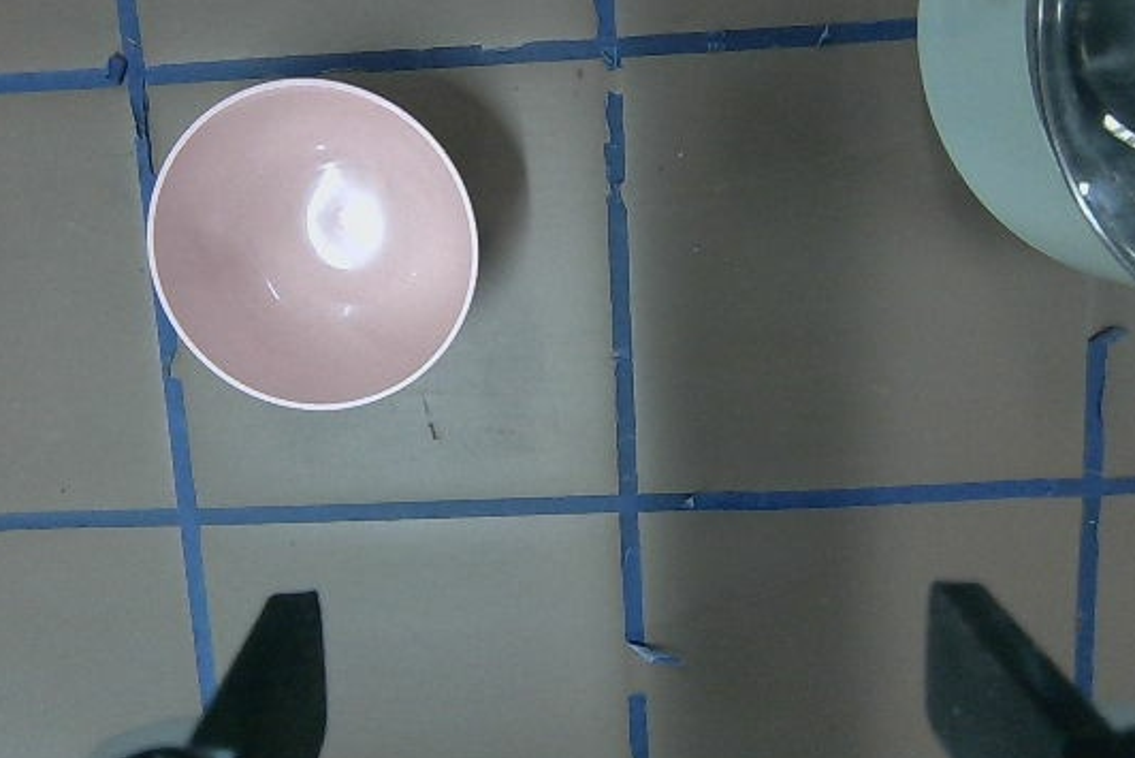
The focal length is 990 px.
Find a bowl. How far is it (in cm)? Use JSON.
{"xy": [314, 240], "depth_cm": 50.4}
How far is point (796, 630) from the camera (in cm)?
53.5
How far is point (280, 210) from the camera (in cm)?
49.7
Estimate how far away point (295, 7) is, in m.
0.490
